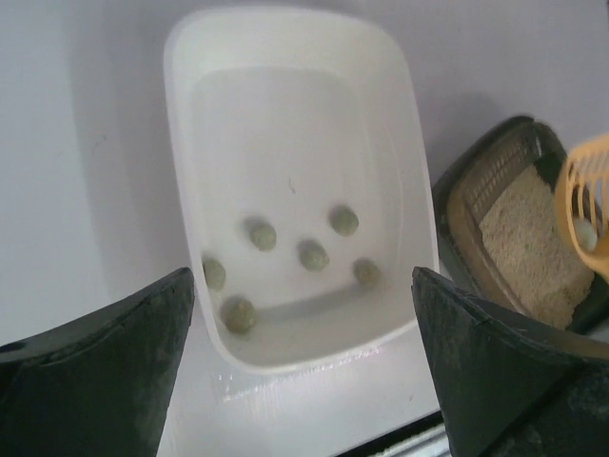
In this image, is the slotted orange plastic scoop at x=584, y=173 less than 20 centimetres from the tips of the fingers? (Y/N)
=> N
